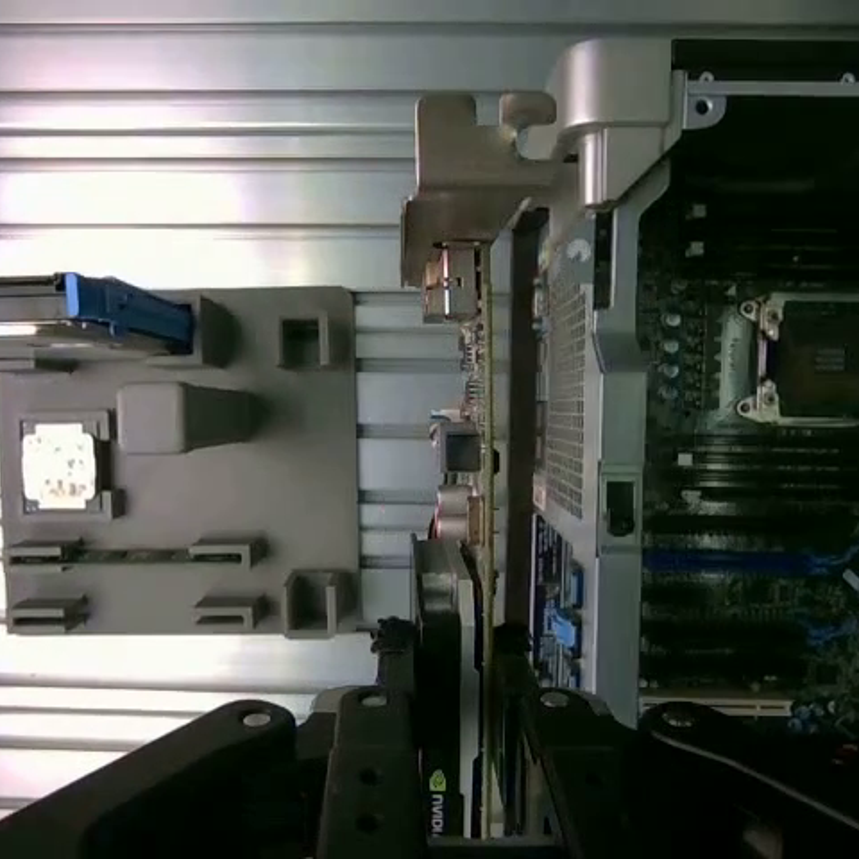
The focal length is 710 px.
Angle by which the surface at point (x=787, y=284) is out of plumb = 88 degrees
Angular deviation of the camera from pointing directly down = 2 degrees
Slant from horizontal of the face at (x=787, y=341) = 4 degrees
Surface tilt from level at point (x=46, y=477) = 2 degrees
